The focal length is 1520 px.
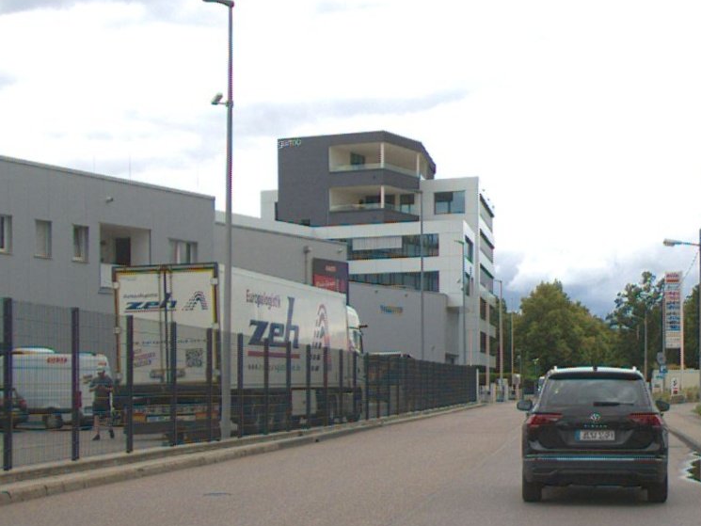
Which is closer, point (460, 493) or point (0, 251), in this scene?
point (460, 493)

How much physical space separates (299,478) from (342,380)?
20749mm

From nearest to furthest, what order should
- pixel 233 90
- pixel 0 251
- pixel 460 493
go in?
pixel 460 493, pixel 233 90, pixel 0 251

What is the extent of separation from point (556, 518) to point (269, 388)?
18889 millimetres

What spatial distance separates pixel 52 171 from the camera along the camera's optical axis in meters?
62.5

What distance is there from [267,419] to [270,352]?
4.73 ft

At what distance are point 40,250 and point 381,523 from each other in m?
47.8

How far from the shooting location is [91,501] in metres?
18.7

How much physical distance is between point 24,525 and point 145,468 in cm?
818

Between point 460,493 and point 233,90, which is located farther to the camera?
point 233,90

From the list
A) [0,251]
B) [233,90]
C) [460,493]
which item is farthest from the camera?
[0,251]

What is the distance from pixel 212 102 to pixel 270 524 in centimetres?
1905

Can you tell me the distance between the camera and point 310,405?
39.5 m

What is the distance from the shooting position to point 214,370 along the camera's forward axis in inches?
1172

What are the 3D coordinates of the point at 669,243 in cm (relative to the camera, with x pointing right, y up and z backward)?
(1495, 94, -7044)

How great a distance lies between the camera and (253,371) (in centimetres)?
3305

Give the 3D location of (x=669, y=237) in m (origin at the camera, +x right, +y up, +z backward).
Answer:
(14.89, 1.17, -70.17)

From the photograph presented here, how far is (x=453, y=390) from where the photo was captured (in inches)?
3086

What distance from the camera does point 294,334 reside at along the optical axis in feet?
142

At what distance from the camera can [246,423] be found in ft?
106

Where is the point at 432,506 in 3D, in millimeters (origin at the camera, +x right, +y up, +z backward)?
(959, -2742, -17865)

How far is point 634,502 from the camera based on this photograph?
1827 cm
